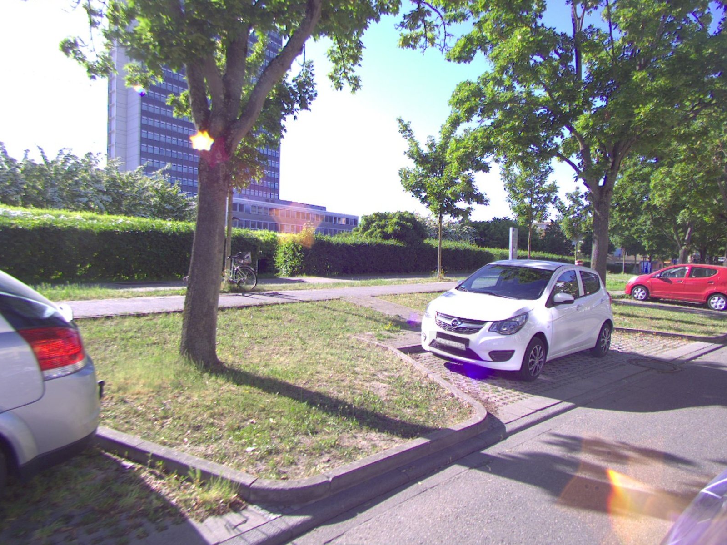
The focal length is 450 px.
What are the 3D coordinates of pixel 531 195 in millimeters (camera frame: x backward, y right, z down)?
(-26963, 9983, -4381)

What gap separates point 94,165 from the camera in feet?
95.7

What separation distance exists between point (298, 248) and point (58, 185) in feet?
54.1

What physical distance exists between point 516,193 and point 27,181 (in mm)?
29213

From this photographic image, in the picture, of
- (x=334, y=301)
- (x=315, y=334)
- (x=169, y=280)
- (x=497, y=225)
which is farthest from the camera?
(x=497, y=225)

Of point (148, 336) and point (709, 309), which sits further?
point (709, 309)

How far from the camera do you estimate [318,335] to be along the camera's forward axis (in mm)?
7201

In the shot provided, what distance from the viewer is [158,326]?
6.85m

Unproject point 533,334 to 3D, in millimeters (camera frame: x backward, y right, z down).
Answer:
(-5618, 2099, 737)

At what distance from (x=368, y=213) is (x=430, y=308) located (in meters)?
20.1

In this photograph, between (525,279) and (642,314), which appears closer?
(525,279)

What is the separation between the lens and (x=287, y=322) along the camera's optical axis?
317 inches

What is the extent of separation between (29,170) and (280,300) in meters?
24.2

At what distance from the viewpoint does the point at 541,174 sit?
85.3ft

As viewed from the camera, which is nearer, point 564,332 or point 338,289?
point 564,332

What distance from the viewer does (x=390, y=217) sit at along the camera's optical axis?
81.6 ft

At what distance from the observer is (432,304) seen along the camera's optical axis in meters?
6.41

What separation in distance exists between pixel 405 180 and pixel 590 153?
26.9 feet

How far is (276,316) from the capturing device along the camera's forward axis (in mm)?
8373

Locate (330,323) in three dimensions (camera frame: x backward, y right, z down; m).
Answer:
(-8.09, -0.60, 0.87)

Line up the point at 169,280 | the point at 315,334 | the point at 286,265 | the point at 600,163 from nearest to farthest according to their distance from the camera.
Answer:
the point at 315,334, the point at 600,163, the point at 169,280, the point at 286,265

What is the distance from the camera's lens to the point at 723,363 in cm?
724

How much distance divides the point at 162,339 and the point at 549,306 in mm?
5278
